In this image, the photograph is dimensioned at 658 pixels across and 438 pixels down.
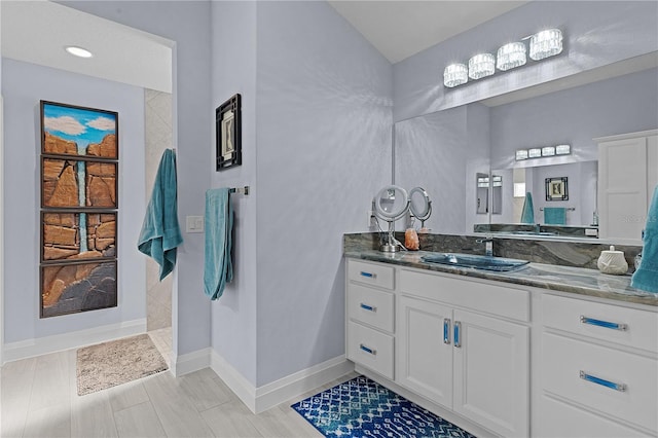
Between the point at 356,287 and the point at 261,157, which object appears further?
the point at 356,287

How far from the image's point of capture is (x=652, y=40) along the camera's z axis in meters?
1.60

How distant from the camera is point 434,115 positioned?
2533 millimetres

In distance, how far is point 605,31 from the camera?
173 centimetres

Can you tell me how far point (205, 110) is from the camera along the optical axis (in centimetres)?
249

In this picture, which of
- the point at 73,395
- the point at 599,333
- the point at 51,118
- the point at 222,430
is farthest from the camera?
the point at 51,118

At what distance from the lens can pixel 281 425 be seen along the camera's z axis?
186cm

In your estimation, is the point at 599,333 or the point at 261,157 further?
the point at 261,157

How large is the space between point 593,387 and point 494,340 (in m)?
0.38

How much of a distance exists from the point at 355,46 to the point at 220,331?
2245mm

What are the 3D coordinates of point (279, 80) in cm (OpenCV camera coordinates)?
(-30, -82, 205)

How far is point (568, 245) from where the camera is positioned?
6.19ft

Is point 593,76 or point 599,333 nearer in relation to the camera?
point 599,333

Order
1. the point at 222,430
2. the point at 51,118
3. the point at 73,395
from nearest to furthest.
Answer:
the point at 222,430 < the point at 73,395 < the point at 51,118

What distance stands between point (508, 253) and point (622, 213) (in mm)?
598

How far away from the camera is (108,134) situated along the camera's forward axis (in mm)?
3004

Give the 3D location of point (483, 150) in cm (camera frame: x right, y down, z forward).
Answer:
(103, -46, 229)

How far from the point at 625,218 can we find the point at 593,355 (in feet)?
2.73

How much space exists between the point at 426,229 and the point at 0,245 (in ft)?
10.2

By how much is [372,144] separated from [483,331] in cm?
151

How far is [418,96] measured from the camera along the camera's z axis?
102 inches

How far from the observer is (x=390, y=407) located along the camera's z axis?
2.00m

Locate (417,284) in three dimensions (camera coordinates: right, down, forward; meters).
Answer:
(0.50, 0.37, 1.93)
